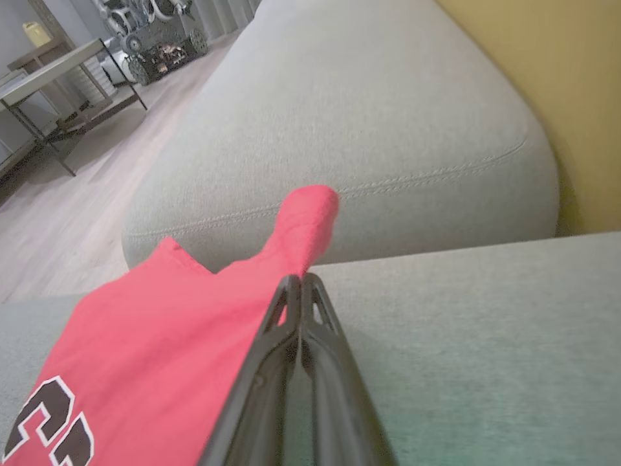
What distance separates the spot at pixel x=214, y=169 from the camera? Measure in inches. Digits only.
16.3
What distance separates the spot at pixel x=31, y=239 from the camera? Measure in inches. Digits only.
52.5
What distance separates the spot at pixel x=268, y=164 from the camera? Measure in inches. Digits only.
15.2
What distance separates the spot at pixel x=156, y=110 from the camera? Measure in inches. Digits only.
80.4
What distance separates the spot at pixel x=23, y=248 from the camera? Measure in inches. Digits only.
51.0
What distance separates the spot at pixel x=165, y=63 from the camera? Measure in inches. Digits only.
105.3
